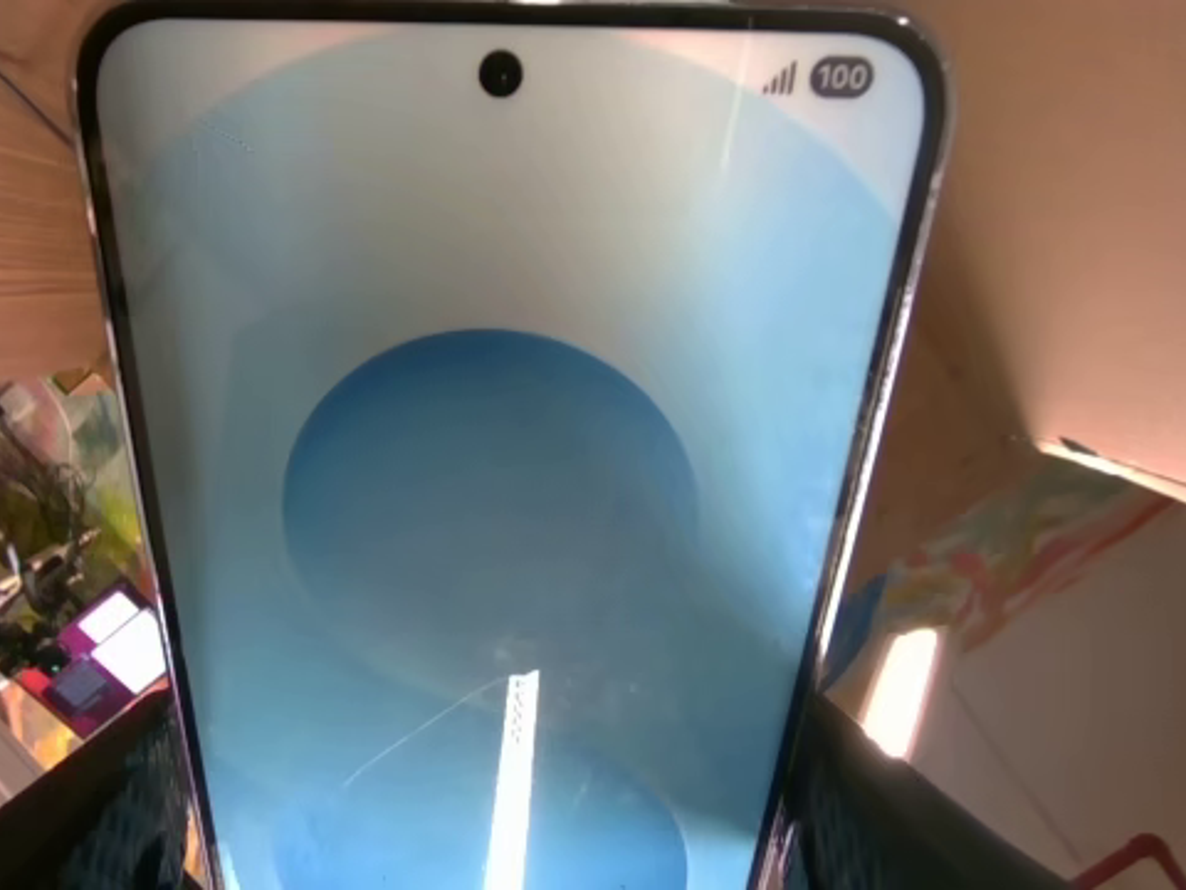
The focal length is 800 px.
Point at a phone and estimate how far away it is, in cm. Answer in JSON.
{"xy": [510, 233], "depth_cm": 7.2}
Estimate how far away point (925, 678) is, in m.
2.525
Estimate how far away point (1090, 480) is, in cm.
260.8
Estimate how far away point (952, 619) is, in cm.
269.9
